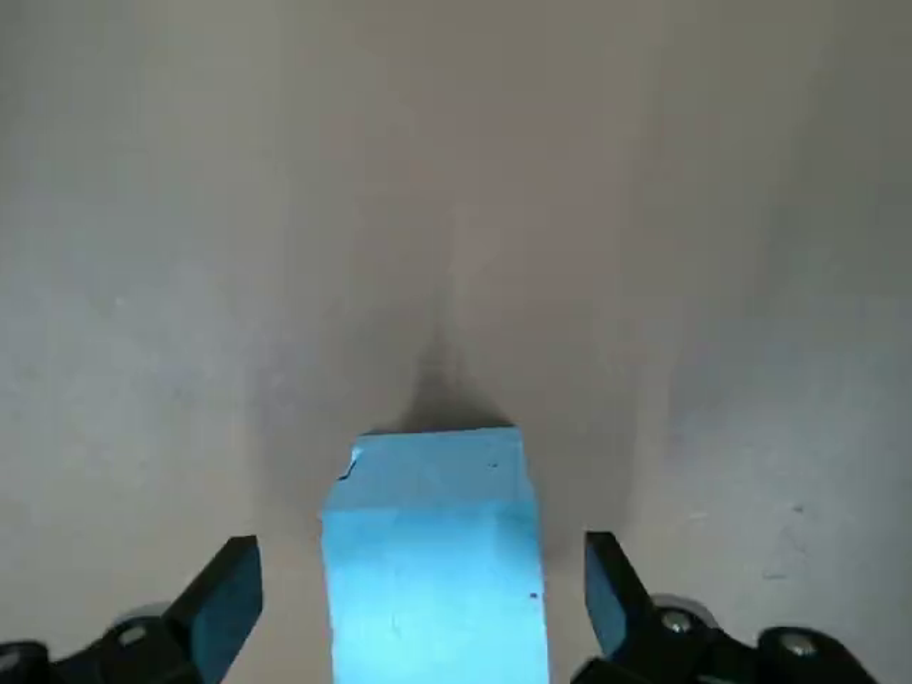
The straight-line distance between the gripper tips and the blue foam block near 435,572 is 1.2 cm.
